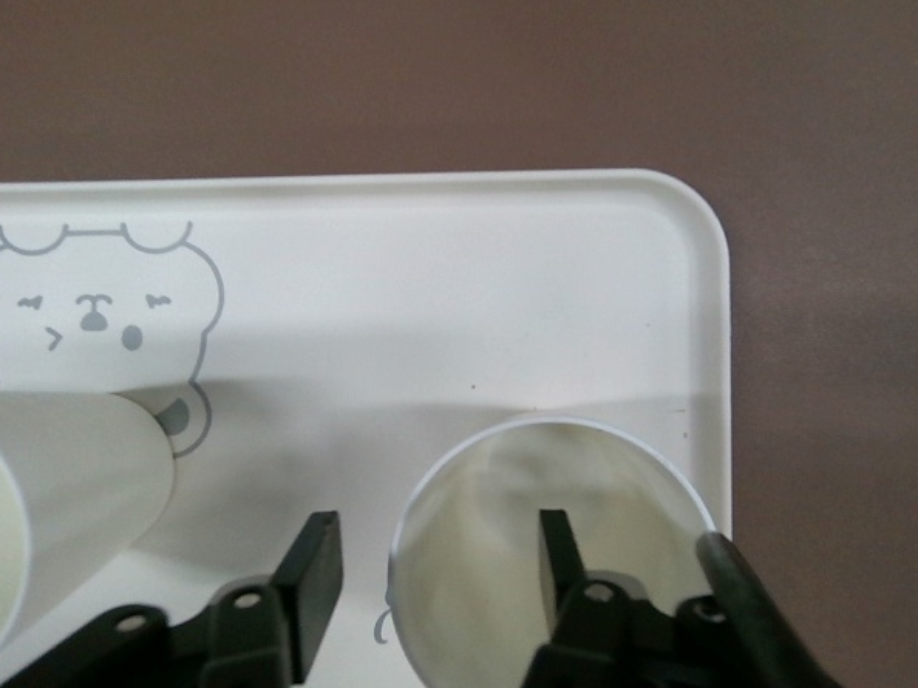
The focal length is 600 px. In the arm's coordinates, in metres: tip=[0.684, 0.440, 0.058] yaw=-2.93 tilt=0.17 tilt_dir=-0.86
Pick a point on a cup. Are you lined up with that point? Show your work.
Cup: at (467, 609)
Spot straight below the gripper: (447, 512)
Error right in the image ≈ 0.007 m
Error up in the image ≈ -0.025 m
Image right, in the arm's axes = (cos(yaw), sin(yaw)) = (cos(-2.93), sin(-2.93)) = (-0.978, -0.210)
Image up, in the arm's axes = (-sin(yaw), cos(yaw)) = (0.210, -0.978)
Move = error right × image right + error up × image up = 0.007 × (-0.978, -0.210) + (-0.025) × (0.210, -0.978) = (-0.012, 0.023) m
Goal = tip + move = (0.684, 0.440) + (-0.012, 0.023) = (0.672, 0.463) m
Distance to move = √((-0.012)² + 0.023²) = 0.026 m
Lined up (within 0.02 m)? 0.026 ≥ 0.02, so no
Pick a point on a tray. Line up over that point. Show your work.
Tray: at (316, 331)
Spot straight below the gripper: (447, 512)
Error right in the image ≈ -0.054 m
Error up in the image ≈ 0.059 m
Image right, in the arm's axes = (cos(yaw), sin(yaw)) = (cos(-2.93), sin(-2.93)) = (-0.978, -0.210)
Image up, in the arm's axes = (-sin(yaw), cos(yaw)) = (0.210, -0.978)
Move = error right × image right + error up × image up = -0.054 × (-0.978, -0.210) + 0.059 × (0.210, -0.978) = (0.065, -0.046) m
Goal = tip + move = (0.684, 0.440) + (0.065, -0.046) = (0.749, 0.394) m
Distance to move = √(0.065² + (-0.046)²) = 0.080 m
Lined up already (within 0.02 m)? 0.080 ≥ 0.02, so no
